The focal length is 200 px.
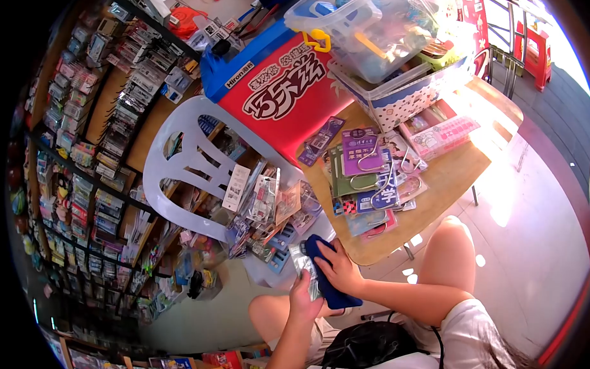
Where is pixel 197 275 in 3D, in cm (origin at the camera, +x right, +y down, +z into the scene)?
(-77.0, 70.2, 127.9)

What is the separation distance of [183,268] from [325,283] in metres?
1.682

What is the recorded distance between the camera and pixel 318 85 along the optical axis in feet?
1.545

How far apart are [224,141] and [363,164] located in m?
0.889

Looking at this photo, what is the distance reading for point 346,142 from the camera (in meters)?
0.407

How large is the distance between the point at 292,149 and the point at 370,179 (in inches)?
12.65

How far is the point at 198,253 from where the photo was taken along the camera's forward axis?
1.521 m

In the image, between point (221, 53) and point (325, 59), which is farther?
point (221, 53)

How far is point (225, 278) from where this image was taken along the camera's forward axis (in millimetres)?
1331

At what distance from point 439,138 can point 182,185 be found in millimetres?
1469

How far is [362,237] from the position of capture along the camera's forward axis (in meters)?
0.358

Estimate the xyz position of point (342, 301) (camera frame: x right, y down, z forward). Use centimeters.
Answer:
(10.0, 25.3, 36.3)

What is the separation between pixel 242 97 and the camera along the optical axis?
43.1 cm

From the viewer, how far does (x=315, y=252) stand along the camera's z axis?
1.276 ft

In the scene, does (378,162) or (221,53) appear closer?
(378,162)

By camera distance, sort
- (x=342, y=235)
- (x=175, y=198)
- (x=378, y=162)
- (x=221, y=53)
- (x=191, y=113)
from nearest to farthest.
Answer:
(x=378, y=162) → (x=342, y=235) → (x=221, y=53) → (x=191, y=113) → (x=175, y=198)

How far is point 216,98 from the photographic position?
41.1 cm

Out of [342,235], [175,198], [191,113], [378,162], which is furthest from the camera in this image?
[175,198]

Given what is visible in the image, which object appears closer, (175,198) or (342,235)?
(342,235)

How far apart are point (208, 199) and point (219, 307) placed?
36.20 inches

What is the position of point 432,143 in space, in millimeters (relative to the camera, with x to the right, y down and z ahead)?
(267, -83, 311)

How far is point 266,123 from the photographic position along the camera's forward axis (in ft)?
1.701

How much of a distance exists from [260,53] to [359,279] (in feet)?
1.706
